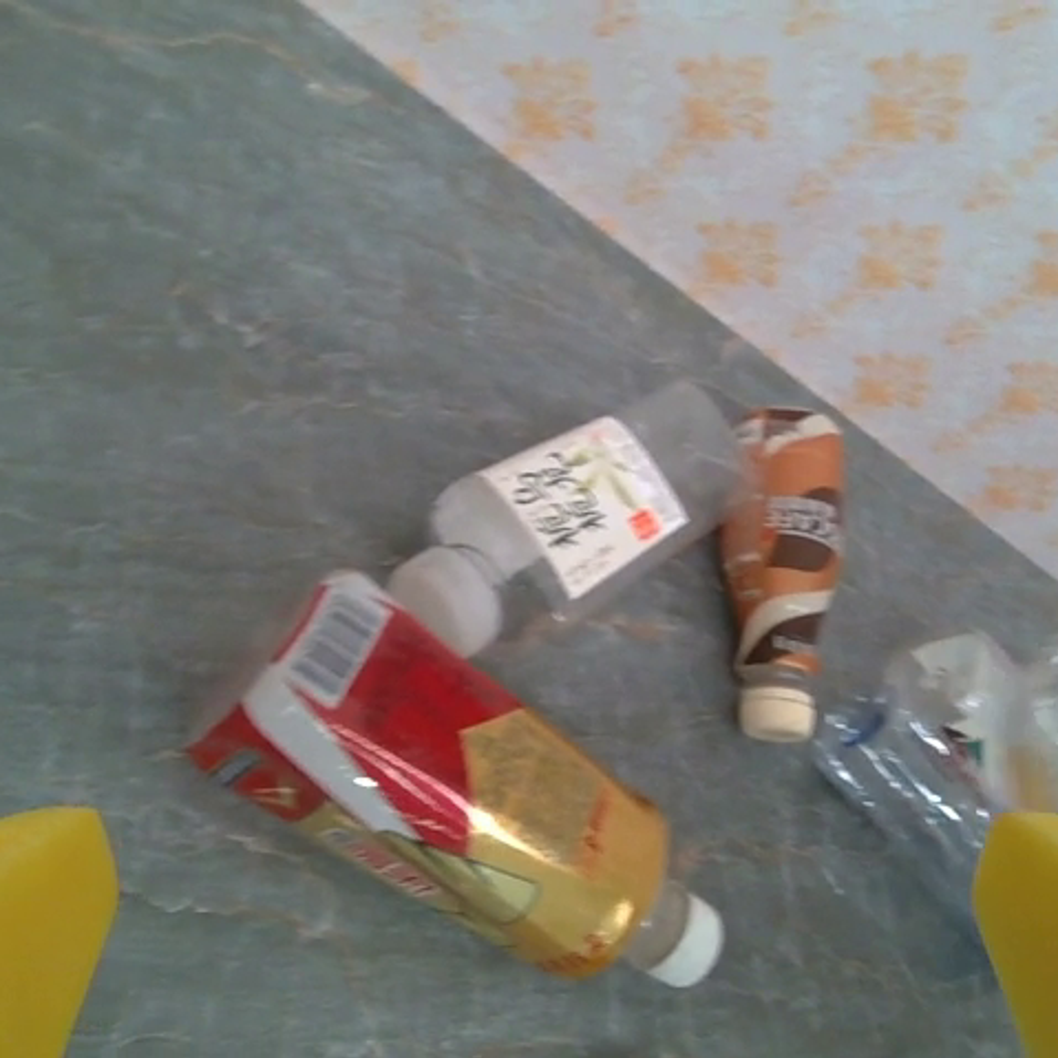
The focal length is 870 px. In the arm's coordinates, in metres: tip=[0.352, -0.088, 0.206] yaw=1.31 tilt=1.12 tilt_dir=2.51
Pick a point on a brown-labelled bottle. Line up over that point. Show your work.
Brown-labelled bottle: at (783, 555)
Where the gripper would land: (111, 970)
Error right in the image ~ 0.245 m
Error up in the image ~ 0.184 m
Image right, in the arm's axes = (cos(yaw), sin(yaw)) = (cos(1.31), sin(1.31)) = (0.258, 0.966)
Image up, in the arm's axes = (-sin(yaw), cos(yaw)) = (-0.966, 0.258)
Move = error right * image right + error up * image up = 0.245 * (0.258, 0.966) + 0.184 * (-0.966, 0.258) = (-0.115, 0.284) m
Target = tip + move = (0.352, -0.088) + (-0.115, 0.284) = (0.237, 0.196) m
Length of the move = sqrt((-0.115)**2 + 0.284**2) = 0.306 m
Already lined up (within 0.02 m)? 0.306 >= 0.02, so no
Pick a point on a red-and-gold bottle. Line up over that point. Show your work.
Red-and-gold bottle: at (445, 807)
Where the gripper would land: (111, 970)
Error right in the image ~ 0.063 m
Error up in the image ~ 0.040 m
Image right, in the arm's axes = (cos(yaw), sin(yaw)) = (cos(1.31), sin(1.31)) = (0.258, 0.966)
Image up, in the arm's axes = (-sin(yaw), cos(yaw)) = (-0.966, 0.258)
Move = error right * image right + error up * image up = 0.063 * (0.258, 0.966) + 0.040 * (-0.966, 0.258) = (-0.022, 0.071) m
Target = tip + move = (0.352, -0.088) + (-0.022, 0.071) = (0.330, -0.017) m
Length of the move = sqrt((-0.022)**2 + 0.071**2) = 0.074 m
Already lined up (within 0.02 m)? 0.074 >= 0.02, so no
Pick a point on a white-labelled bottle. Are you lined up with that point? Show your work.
White-labelled bottle: at (577, 509)
Where the gripper would land: (111, 970)
Error right in the image ~ 0.118 m
Error up in the image ~ 0.162 m
Image right, in the arm's axes = (cos(yaw), sin(yaw)) = (cos(1.31), sin(1.31)) = (0.258, 0.966)
Image up, in the arm's axes = (-sin(yaw), cos(yaw)) = (-0.966, 0.258)
Move = error right * image right + error up * image up = 0.118 * (0.258, 0.966) + 0.162 * (-0.966, 0.258) = (-0.126, 0.156) m
Target = tip + move = (0.352, -0.088) + (-0.126, 0.156) = (0.226, 0.068) m
Length of the move = sqrt((-0.126)**2 + 0.156**2) = 0.201 m
Lined up (within 0.02 m)? 0.201 >= 0.02, so no
